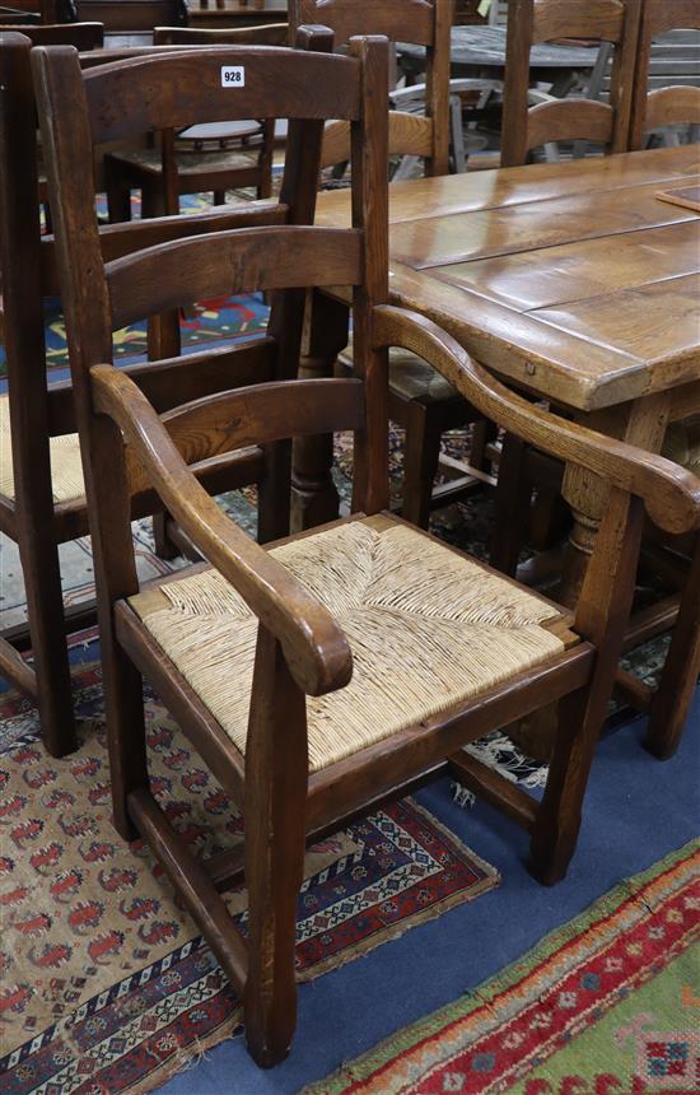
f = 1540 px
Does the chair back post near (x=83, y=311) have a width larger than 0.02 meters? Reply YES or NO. YES
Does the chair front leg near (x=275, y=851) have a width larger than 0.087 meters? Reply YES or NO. NO
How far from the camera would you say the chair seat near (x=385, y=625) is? 1.83 meters
